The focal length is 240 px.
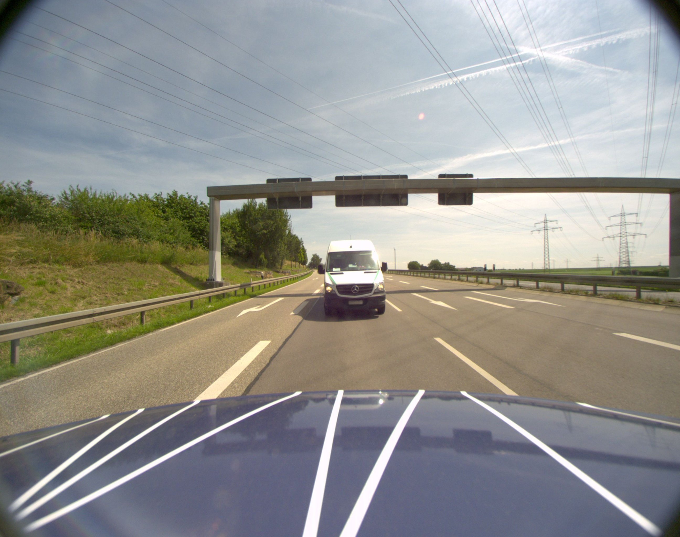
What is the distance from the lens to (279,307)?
10.3m

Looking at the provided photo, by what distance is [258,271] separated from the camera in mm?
24173

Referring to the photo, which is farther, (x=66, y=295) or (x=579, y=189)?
(x=579, y=189)

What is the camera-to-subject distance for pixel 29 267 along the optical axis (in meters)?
7.97

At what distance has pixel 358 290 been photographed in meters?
7.03

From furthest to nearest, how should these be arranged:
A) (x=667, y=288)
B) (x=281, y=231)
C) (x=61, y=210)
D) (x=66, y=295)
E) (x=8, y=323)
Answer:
(x=281, y=231), (x=61, y=210), (x=66, y=295), (x=667, y=288), (x=8, y=323)

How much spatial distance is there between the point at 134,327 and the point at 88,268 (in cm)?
388

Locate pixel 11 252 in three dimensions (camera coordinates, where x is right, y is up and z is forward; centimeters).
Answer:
(-1060, 59, 768)

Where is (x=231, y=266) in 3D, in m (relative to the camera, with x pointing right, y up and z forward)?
(-10.35, 0.45, 22.46)

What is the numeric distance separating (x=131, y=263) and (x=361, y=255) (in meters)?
11.4

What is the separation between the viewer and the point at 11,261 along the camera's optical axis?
7614mm

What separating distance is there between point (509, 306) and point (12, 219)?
18885 mm

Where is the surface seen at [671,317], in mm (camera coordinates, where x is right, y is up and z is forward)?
(8795, -1220, 6355)

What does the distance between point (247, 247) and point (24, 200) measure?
20176mm

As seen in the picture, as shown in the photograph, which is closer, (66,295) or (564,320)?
(564,320)

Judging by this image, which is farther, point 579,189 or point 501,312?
point 579,189

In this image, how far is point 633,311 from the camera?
7219 millimetres

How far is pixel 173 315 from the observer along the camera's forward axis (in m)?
9.71

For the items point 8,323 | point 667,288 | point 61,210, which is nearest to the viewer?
point 8,323

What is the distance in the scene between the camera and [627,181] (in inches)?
550

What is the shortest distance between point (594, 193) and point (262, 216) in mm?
26492

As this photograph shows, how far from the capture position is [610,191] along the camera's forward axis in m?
14.3

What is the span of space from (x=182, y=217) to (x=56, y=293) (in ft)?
45.9
